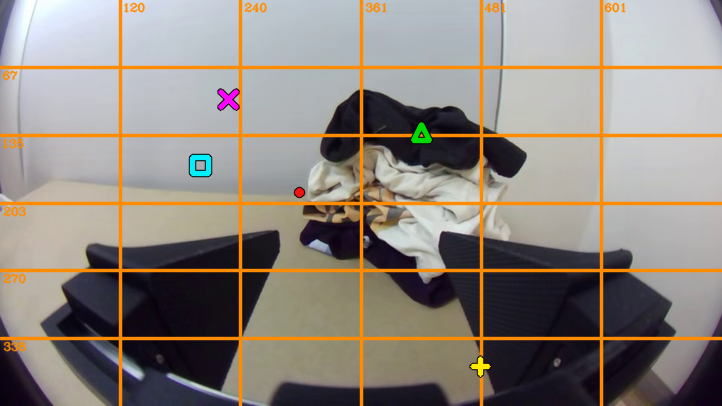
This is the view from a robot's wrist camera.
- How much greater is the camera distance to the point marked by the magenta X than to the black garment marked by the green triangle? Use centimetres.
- Approximately 22.6 centimetres.
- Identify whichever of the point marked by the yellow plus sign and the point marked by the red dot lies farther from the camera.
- The point marked by the red dot.
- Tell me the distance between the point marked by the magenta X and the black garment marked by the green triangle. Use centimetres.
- Approximately 45.7 centimetres.
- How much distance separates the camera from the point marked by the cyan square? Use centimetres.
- Approximately 53.8 centimetres.
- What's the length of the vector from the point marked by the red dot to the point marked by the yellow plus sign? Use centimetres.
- Approximately 53.2 centimetres.
